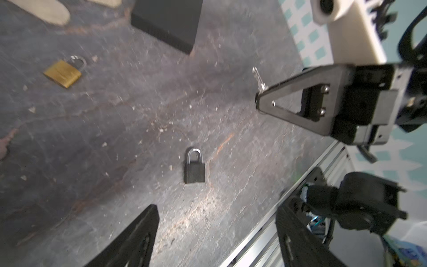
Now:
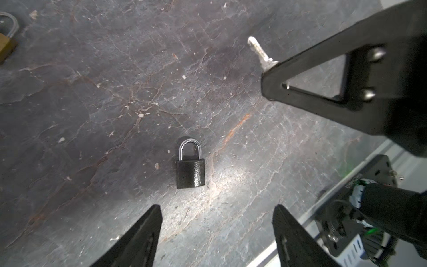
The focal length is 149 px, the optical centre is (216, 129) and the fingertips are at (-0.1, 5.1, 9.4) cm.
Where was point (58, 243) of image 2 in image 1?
[93, 227]
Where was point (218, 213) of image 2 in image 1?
[213, 205]
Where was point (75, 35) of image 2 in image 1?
[120, 74]
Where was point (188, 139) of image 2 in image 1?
[193, 149]
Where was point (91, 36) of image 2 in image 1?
[131, 75]
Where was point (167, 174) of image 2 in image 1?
[178, 174]
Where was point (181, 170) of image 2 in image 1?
[188, 171]
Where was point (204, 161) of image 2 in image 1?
[204, 165]
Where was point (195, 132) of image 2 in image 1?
[197, 144]
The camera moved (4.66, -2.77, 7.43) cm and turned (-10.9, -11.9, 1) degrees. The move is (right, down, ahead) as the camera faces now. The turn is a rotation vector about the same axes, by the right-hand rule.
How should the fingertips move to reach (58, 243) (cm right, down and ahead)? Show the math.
Same point in image 1: (93, 227)
Lens distortion: small
Without the rotation = (93, 227) rotated by (10.9, 11.9, -1) degrees = (147, 183)
Shift in x = 147 − 58 = 89 px
Pixels from centre = 147 − 216 = -69 px
Depth = (focal length × move right − pixels from centre × move ahead) ÷ shift = (149 × 4.66 − (-69) × 7.43) ÷ 89 = (694.34 − (-512.67)) ÷ 89 = 1207.01 ÷ 89 = 13.6 cm
Right of the camera ≈ -14.4 cm
Down from the camera ≈ 9.7 cm
From the fingertips = (right, down, depth) − fingertips = (-14.4, 9.7, 13.6) − (-0.1, 5.1, 9.4) = (-14.3, 4.6, 4.2) cm
Between the fingers? no
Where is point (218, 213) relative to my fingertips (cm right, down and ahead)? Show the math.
Same point in image 1: (213, 205)
Lens distortion: small
Without the rotation = (213, 205) rotated by (10.9, 11.9, -1) degrees = (244, 173)
Shift in y = 173 − 213 = -40 px
Pixels from centre = 173 − 129 = 44 px
Depth = (focal length × move down − pixels from centre × move ahead) ÷ shift = (149 × (-2.77) − 44 × 7.43) ÷ (-40) = (-412.73 − 326.92) ÷ (-40) = -739.65 ÷ (-40) = 18.5 cm
Right of the camera ≈ 0.3 cm
Down from the camera ≈ 9.8 cm
From the fingertips = (right, down, depth) − fingertips = (0.3, 9.8, 18.5) − (-0.1, 5.1, 9.4) = (0.4, 4.7, 9.1) cm
Between the fingers? no
